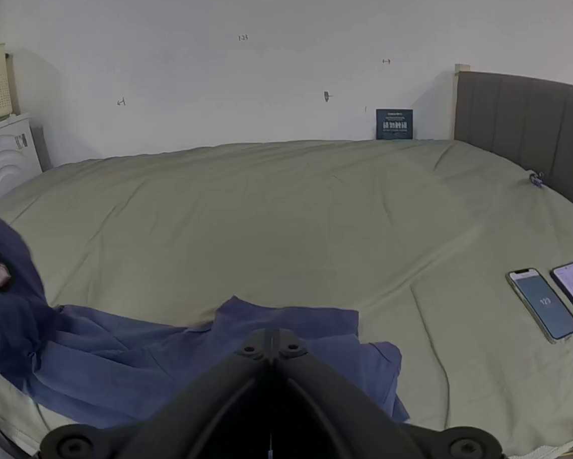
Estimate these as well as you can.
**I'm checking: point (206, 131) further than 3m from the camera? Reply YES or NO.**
NO

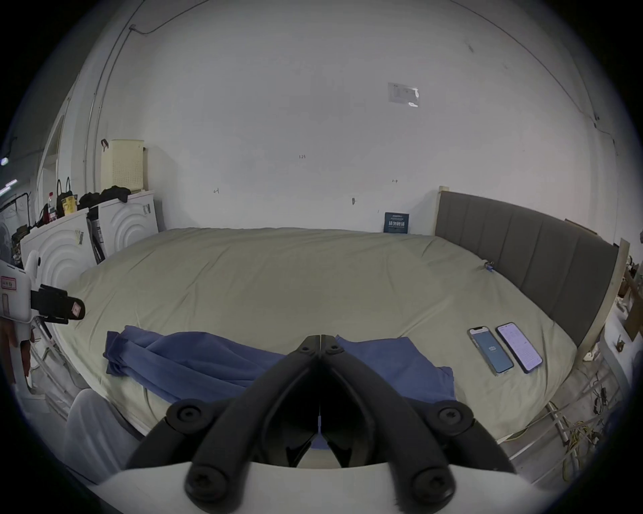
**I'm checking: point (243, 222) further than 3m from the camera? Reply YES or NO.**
NO

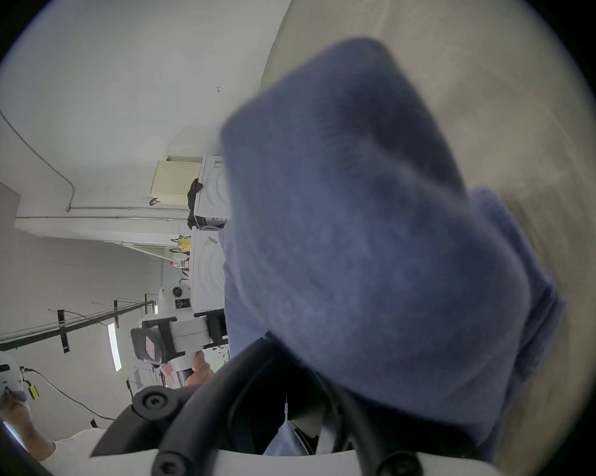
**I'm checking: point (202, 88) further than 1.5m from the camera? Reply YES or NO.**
NO

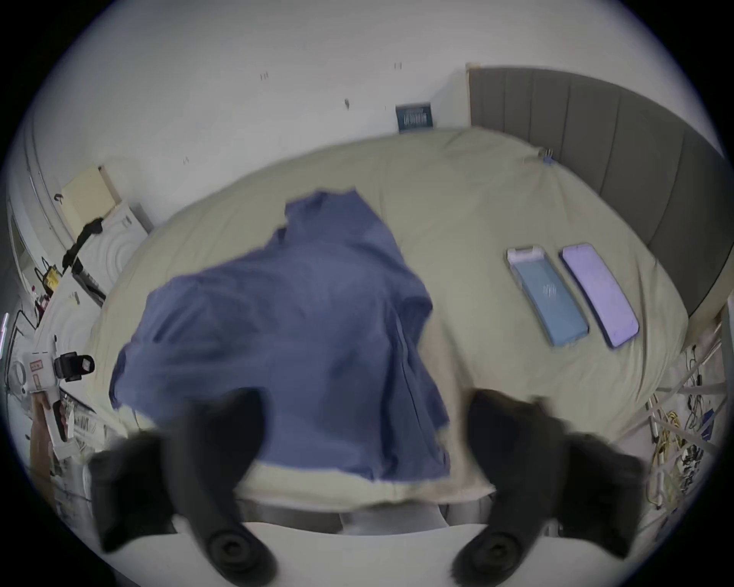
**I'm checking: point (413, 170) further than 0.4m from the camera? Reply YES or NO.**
YES

